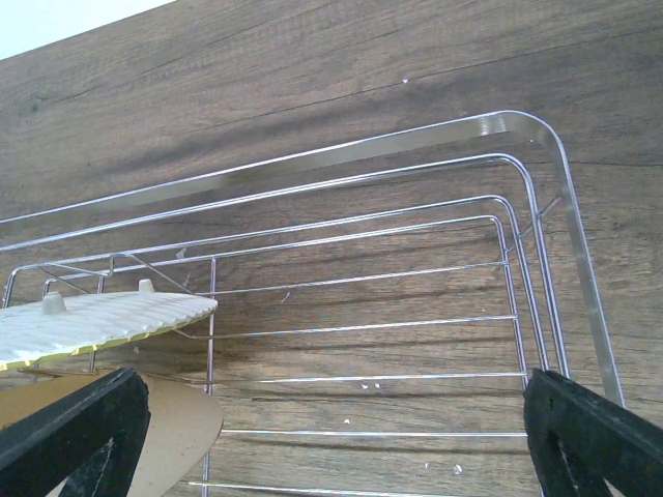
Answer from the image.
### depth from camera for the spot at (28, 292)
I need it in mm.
Looks like 386 mm.

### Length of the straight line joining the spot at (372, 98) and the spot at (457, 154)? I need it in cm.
The distance is about 8.4 cm.

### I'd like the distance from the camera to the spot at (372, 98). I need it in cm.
31.6 cm from the camera.

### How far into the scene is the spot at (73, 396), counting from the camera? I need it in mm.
It's 75 mm away.

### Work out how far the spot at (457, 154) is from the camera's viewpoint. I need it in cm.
Depth: 28.1 cm.

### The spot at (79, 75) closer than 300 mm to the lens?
no

